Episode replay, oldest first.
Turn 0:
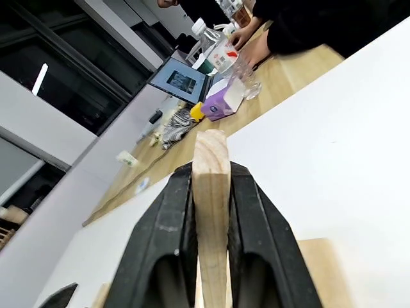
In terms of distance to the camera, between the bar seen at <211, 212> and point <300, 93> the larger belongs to point <300, 93>.
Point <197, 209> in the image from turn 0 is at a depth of 0.072m.
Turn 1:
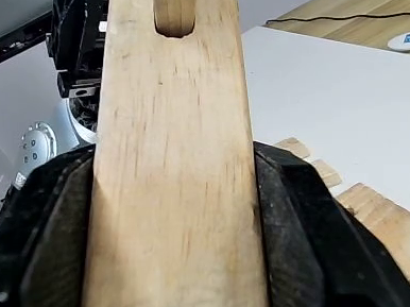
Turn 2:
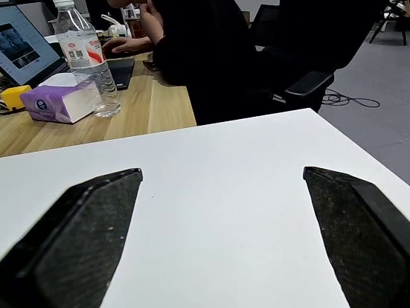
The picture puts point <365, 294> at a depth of 0.056m.
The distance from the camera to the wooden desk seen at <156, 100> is 0.606m.
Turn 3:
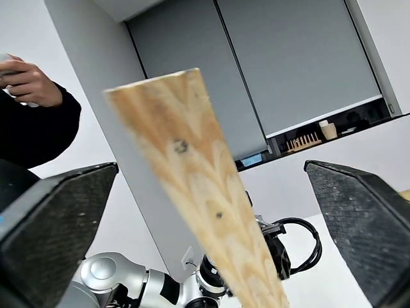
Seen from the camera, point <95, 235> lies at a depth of 0.076m.
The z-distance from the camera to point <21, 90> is 0.341m.
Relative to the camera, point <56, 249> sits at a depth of 0.056m.
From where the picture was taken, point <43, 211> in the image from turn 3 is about 0.052m away.
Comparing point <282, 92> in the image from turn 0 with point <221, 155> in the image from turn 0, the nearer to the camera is point <221, 155> in the image from turn 0.
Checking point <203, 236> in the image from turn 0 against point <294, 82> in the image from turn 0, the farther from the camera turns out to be point <294, 82> in the image from turn 0.
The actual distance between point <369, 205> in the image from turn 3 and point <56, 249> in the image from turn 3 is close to 0.094m.
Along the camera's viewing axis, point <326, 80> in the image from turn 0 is 0.326m out.
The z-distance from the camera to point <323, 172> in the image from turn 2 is 0.084m.
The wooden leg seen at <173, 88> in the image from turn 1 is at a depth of 0.088m.
